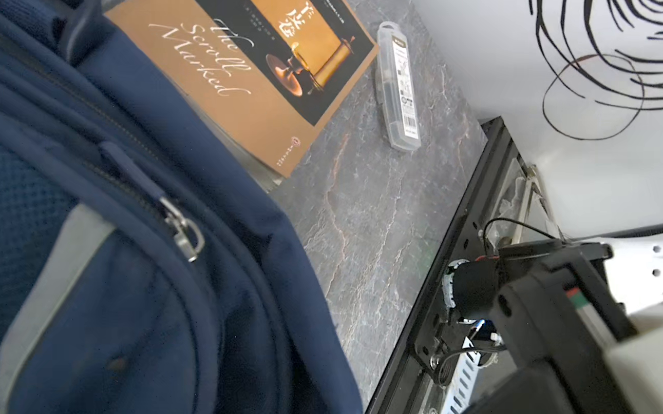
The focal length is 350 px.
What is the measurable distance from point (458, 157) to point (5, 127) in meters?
0.466

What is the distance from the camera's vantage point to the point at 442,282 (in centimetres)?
38.1

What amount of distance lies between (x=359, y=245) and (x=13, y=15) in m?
0.264

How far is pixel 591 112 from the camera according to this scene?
500mm

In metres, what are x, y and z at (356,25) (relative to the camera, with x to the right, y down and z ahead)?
(0.027, -0.173, 0.376)

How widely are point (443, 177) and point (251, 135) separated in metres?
0.271

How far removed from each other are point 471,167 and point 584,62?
19.3 cm

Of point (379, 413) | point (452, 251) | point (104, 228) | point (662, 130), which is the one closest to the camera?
point (104, 228)

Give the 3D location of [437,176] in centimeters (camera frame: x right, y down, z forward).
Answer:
(13.5, -3.4, 43.6)

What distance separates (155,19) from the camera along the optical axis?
25.3cm

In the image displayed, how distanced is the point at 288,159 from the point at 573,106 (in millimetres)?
464

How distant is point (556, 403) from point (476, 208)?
40.4 centimetres

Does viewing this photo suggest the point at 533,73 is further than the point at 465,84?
No

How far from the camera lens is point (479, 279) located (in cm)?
35.1

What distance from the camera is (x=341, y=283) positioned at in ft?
1.020

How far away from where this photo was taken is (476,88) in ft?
1.855

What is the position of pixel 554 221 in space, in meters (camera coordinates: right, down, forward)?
(0.411, 0.028, 0.617)

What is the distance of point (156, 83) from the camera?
0.126 metres

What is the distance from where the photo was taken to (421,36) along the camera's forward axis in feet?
1.581

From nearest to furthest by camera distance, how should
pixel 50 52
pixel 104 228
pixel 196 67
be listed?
pixel 104 228 < pixel 50 52 < pixel 196 67

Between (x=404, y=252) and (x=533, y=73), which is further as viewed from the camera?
(x=533, y=73)

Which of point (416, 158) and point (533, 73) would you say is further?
point (533, 73)

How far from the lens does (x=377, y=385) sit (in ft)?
1.021
